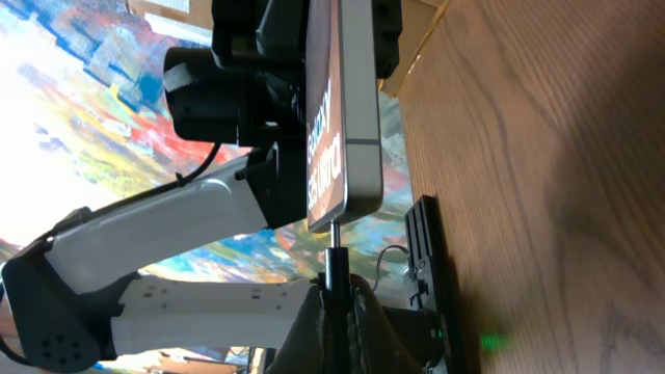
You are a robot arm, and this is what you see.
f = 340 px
Of point (35, 87) and point (569, 208), the one farther from the camera is point (35, 87).
A string stretched from point (566, 116) to point (574, 306) would measure 6.7 in.
Point (326, 165) is at a depth of 3.7 in.
Seen from the camera, point (46, 312) lies at a depth of 10.6 in.
The 3D distance between point (326, 165) and point (46, 312) comes to 12.1 in.
From where the picture was taken, point (574, 306) is about 10.4 in away.
